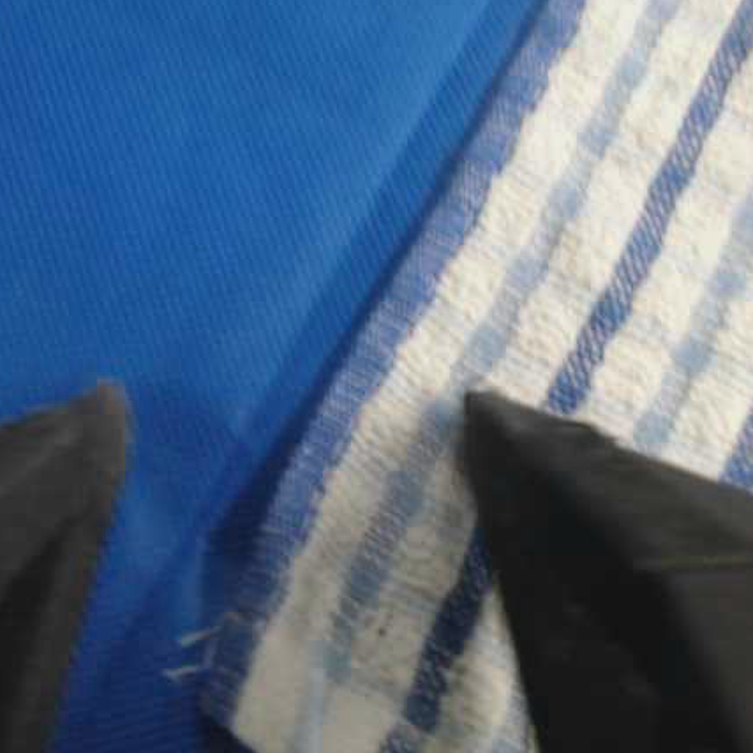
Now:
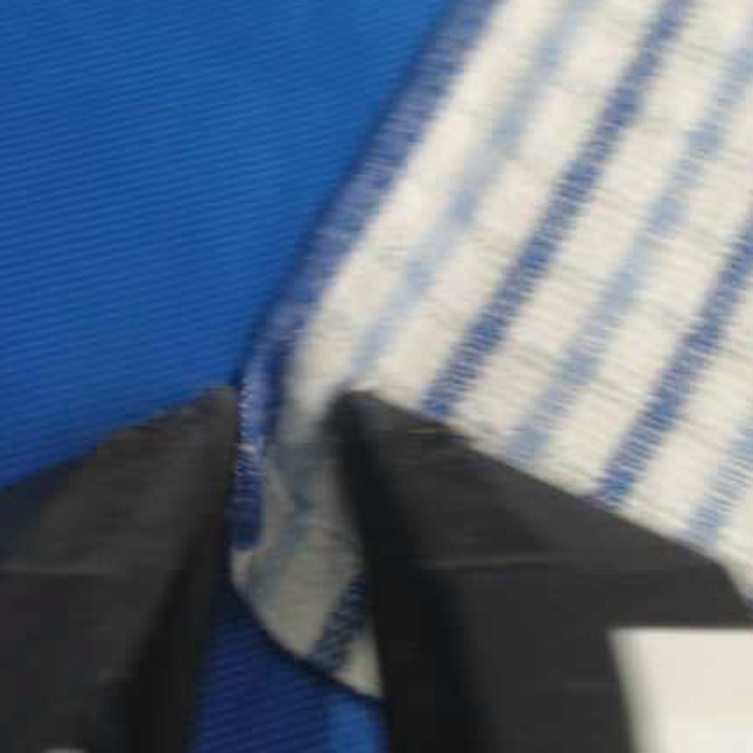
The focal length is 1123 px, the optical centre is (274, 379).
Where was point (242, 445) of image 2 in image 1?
moved
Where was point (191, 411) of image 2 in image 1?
on the gripper
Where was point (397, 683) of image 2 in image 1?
on the gripper
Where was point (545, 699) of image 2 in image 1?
on the gripper
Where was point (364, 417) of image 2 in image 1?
on the gripper
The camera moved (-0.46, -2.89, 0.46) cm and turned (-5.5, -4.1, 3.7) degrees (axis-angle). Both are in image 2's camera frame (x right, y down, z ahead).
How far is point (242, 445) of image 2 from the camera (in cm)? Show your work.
Same point in image 1: it moved, so can't triangulate
Depth ≈ 16.4 cm
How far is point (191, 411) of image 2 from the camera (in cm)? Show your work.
Same point in image 1: it moves with the camera, so can't triangulate
Depth ≈ 14.9 cm
